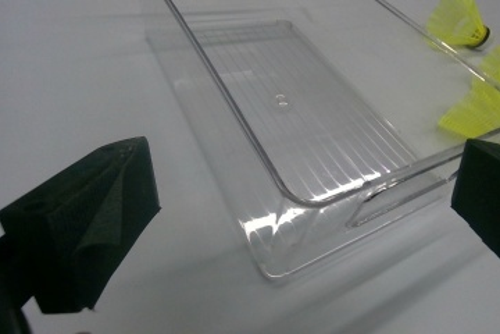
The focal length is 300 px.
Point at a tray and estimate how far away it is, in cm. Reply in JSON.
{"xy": [317, 85], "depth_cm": 27.5}
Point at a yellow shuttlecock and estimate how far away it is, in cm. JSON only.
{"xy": [456, 25], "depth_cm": 36.8}
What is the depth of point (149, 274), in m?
0.146
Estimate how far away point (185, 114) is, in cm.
22.0
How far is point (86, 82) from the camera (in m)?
0.222
